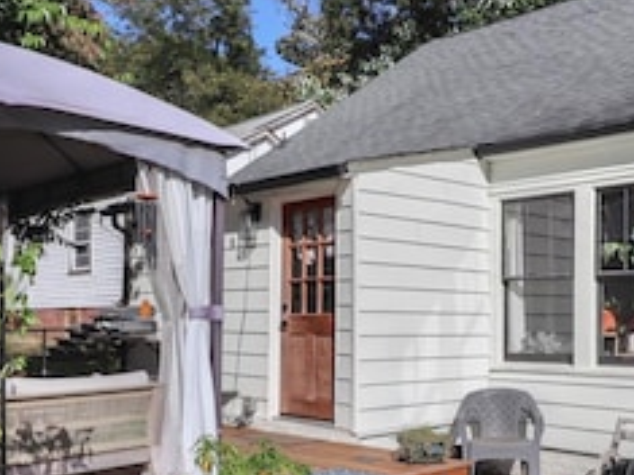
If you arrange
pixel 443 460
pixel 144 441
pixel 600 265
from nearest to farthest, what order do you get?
pixel 144 441 → pixel 443 460 → pixel 600 265

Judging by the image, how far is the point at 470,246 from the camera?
24.6ft

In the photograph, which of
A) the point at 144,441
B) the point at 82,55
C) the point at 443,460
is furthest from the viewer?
the point at 82,55

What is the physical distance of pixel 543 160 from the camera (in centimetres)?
727

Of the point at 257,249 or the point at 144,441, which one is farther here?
the point at 257,249

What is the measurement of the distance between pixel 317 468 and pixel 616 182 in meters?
3.50

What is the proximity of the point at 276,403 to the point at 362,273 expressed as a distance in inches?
66.7

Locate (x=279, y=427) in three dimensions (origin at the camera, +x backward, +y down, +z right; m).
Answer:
(-7.19, 1.76, -0.35)

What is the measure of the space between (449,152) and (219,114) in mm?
20013

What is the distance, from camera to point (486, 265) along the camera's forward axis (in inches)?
299

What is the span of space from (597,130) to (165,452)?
436 cm

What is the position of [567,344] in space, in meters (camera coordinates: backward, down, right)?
(-7.04, 0.96, 2.21)

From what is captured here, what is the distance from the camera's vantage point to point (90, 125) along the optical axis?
4.18 meters

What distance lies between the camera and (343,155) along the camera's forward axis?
24.5ft

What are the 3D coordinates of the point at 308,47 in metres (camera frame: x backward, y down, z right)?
(-25.60, -5.68, -0.27)

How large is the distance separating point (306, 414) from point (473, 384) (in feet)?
5.25

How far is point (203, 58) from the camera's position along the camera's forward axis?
29.3m

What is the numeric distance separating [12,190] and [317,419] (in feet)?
11.1

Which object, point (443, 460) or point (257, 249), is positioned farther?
point (257, 249)

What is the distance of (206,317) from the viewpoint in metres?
4.57

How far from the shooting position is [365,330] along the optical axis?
6678mm

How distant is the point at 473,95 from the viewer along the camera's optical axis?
879 centimetres

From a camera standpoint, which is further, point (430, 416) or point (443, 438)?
point (430, 416)
